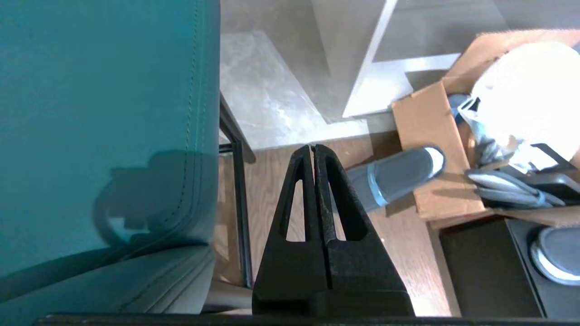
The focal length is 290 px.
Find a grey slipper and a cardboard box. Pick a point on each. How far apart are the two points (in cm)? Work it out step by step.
Grey slipper: at (394, 174), depth: about 63.5 cm
Cardboard box: at (429, 119), depth: about 63.3 cm
Difference in the image plane: about 14.0 cm
Depth difference = 63.5 - 63.3 = 0.2 cm
Distance = sqrt(difference in the image plane^2 + depth difference^2) = sqrt(14.0^2 + 0.2^2) = 14.0 cm
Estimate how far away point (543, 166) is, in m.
0.547
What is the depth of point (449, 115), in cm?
60.2
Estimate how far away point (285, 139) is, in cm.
83.3
